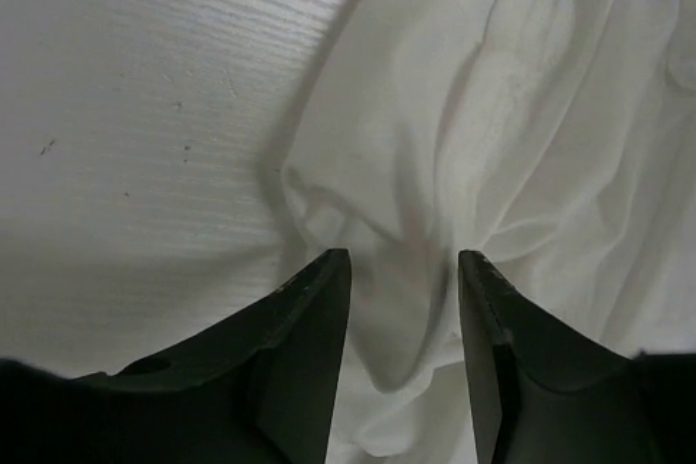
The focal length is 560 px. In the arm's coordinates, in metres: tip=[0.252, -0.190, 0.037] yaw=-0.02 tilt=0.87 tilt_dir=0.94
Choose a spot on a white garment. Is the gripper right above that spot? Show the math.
White garment: pixel (518, 81)
Where the gripper would land: (364, 246)
Gap right in the picture ~ 0.060 m
Gap up in the picture ~ 0.047 m
Picture right, in the arm's axes = (cos(yaw), sin(yaw)) = (cos(-0.02), sin(-0.02)) = (1.000, -0.020)
Picture up, in the arm's axes = (-sin(yaw), cos(yaw)) = (0.020, 1.000)
Move = gap right * picture right + gap up * picture up = 0.060 * (1.000, -0.020) + 0.047 * (0.020, 1.000) = (0.061, 0.046) m
Target = tip + move = (0.252, -0.190) + (0.061, 0.046) = (0.313, -0.144) m
Length of the move = sqrt(0.061**2 + 0.046**2) = 0.076 m
Lined up (within 0.02 m)? 0.076 >= 0.02, so no
